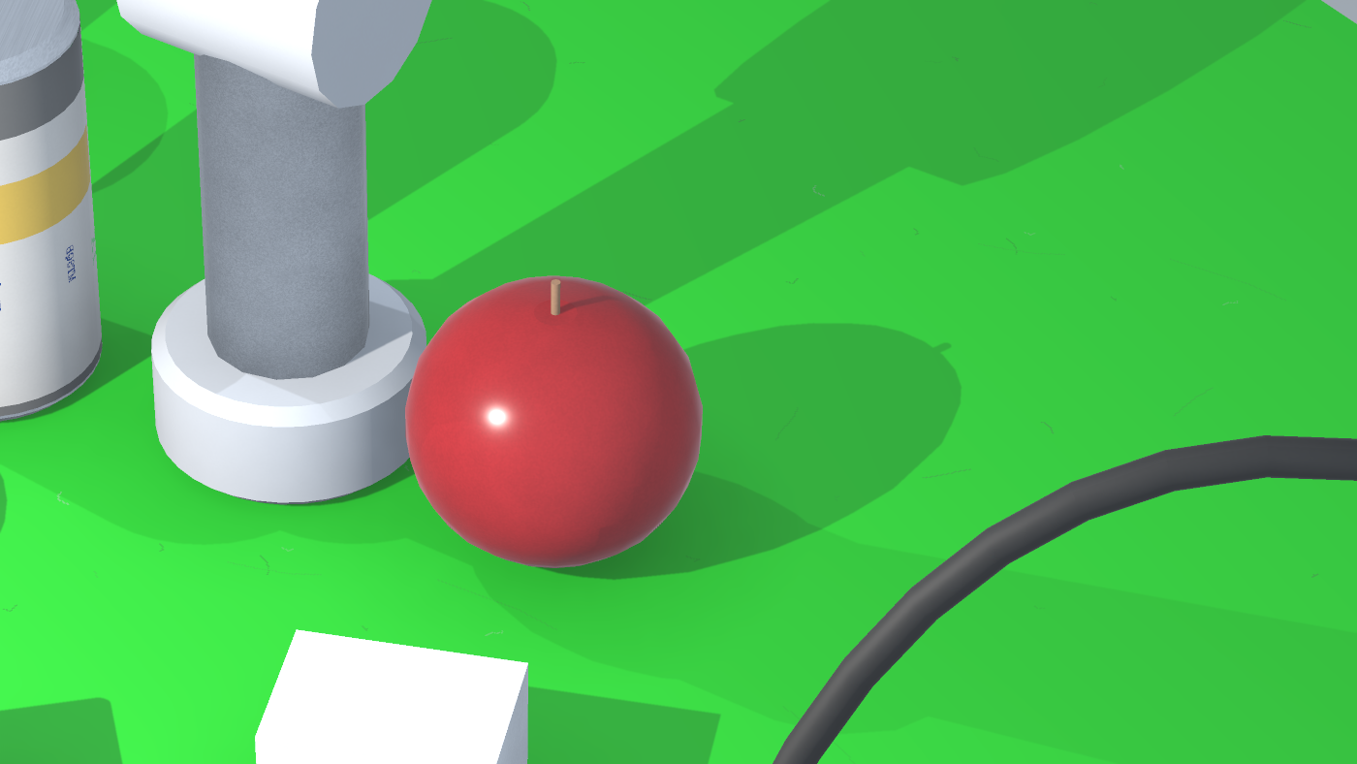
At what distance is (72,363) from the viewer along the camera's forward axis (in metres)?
1.237

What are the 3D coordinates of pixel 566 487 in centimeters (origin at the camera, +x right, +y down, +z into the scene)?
(-3.0, 2.8, 114.8)

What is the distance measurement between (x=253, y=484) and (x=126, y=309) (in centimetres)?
10.3

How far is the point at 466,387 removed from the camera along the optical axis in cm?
115.3

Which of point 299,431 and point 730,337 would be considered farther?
point 730,337

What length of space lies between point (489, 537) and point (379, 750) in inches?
4.25

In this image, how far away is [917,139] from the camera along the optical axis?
1.363 meters

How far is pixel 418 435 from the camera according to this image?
1167 mm

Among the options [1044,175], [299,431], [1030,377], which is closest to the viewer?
[299,431]

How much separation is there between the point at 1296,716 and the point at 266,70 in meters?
0.323

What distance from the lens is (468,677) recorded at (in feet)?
3.590

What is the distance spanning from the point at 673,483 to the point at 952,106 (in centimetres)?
25.6

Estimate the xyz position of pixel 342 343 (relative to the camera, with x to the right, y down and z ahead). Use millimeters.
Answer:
(-93, -11, 1201)

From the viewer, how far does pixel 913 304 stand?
129.4 centimetres

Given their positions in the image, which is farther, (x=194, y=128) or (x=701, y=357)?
(x=194, y=128)

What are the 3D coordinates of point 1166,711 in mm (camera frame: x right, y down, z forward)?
(131, 88, 1154)

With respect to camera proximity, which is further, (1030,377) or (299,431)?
(1030,377)

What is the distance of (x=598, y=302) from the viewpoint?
1168mm

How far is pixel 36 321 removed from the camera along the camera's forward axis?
121.7 centimetres

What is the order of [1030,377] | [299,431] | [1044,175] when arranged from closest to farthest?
[299,431] → [1030,377] → [1044,175]

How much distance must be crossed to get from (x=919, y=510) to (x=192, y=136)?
28.2cm

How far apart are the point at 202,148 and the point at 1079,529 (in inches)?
10.51

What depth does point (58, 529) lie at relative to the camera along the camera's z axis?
1.201 m
